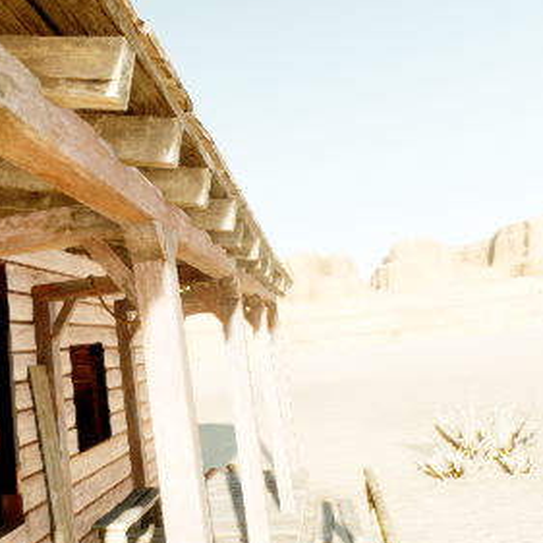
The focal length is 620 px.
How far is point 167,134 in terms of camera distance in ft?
7.47

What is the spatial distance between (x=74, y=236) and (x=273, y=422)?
5290 mm

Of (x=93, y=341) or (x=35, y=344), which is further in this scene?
(x=93, y=341)

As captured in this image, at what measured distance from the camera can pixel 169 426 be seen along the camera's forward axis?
2.85 metres

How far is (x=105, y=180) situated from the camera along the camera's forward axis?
2.12 meters

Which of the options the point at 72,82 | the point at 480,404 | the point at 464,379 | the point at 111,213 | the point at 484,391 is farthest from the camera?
the point at 464,379

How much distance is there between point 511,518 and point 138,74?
810cm

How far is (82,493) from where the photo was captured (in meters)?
6.21

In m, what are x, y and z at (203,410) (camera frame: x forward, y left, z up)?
(25.96, 3.02, -5.76)

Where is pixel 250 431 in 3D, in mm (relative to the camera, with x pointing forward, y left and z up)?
(5391, 230, -1356)

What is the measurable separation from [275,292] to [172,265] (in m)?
6.71

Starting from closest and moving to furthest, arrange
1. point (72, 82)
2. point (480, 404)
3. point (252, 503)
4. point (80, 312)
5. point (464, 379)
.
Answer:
point (72, 82) < point (252, 503) < point (80, 312) < point (480, 404) < point (464, 379)

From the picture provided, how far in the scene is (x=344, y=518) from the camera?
8.61 m

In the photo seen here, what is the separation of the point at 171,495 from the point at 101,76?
196 cm

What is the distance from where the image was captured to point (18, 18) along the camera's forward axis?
1557 millimetres

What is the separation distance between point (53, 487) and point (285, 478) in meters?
3.26

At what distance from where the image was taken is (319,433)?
16683mm

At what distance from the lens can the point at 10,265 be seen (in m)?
5.28

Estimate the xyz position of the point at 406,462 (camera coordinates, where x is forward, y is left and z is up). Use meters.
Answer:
(12.19, -2.32, -3.48)

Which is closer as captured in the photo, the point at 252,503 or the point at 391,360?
the point at 252,503

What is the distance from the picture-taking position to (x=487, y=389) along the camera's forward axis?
77.6ft

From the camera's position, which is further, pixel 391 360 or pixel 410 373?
pixel 391 360

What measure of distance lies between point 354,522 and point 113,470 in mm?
3236
